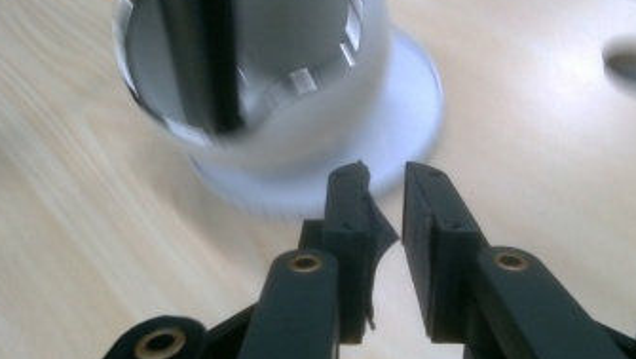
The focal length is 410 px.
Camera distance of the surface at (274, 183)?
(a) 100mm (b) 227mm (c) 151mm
b
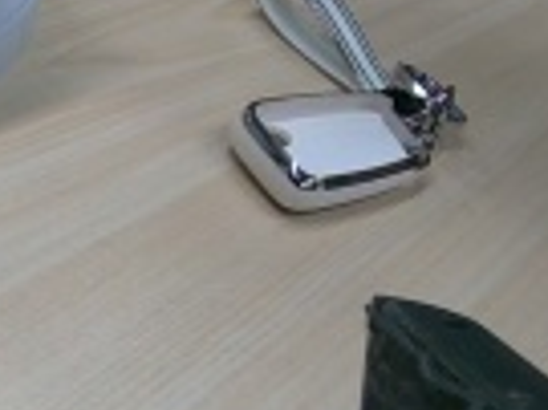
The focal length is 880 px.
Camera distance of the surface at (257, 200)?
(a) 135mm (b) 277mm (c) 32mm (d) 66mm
b
